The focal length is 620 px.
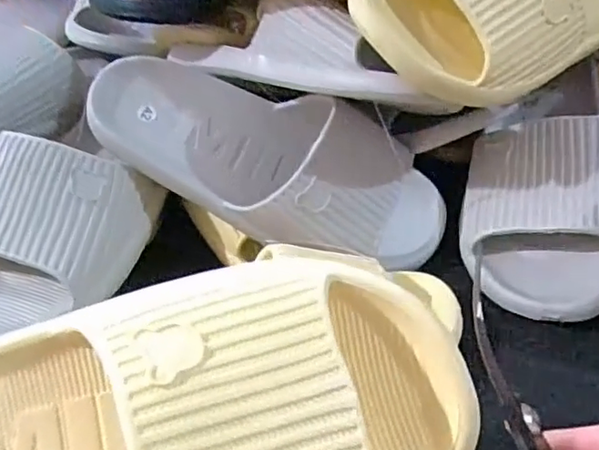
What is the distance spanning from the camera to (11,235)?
39.2 cm

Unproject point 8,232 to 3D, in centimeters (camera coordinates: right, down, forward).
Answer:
(-18.6, 0.5, 39.3)

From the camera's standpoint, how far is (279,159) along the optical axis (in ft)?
1.442

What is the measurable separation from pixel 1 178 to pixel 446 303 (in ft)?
0.988

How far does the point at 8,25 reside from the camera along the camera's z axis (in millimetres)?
841

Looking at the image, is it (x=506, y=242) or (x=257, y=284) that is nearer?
(x=257, y=284)

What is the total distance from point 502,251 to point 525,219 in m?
0.031

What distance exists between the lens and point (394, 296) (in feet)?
0.796

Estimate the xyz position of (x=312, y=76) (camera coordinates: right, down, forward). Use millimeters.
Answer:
(9, -96, 398)

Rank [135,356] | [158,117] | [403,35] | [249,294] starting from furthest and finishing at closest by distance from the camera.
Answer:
[158,117], [403,35], [249,294], [135,356]

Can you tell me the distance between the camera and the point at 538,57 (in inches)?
14.43

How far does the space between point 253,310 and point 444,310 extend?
20.9cm

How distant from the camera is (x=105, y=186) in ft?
1.328

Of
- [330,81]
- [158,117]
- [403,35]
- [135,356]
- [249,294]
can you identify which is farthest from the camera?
[158,117]

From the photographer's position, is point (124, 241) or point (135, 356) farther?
point (124, 241)

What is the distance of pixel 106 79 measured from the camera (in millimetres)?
412

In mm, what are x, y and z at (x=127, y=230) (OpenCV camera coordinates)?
(-117, 4, 419)

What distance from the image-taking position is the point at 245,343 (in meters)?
0.209

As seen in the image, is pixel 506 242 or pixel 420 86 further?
pixel 506 242

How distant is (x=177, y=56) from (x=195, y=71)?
0.332 ft

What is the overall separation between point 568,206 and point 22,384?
335 mm

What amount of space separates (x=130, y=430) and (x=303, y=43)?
11.29 inches

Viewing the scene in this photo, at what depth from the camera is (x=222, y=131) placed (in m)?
0.439
